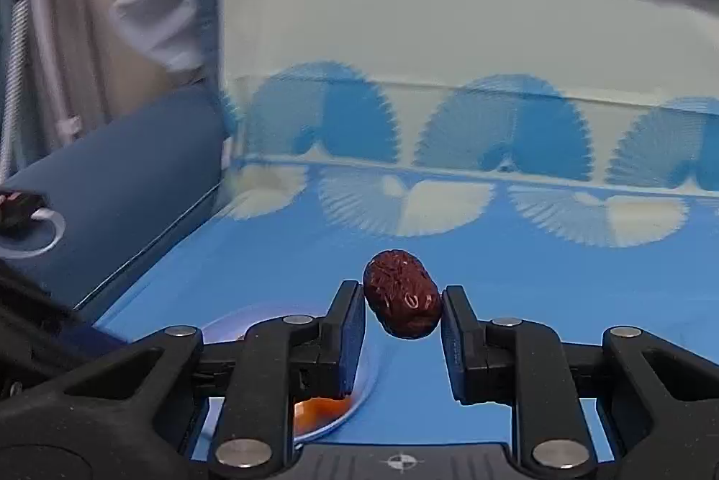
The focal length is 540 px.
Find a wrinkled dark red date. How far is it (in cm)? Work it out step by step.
Pixel: (401, 293)
Opposite edges: (376, 255), (427, 334)
Size in the image = sqrt((427 - 376)^2 + (334 - 255)^2) = 94 px
True size ≈ 2.6 cm
Distance = focal length * true size / size in the image = 540 * 2.6 / 94 = 14.9 cm
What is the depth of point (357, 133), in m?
0.866
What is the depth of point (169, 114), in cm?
81.6
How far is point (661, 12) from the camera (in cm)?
73.0
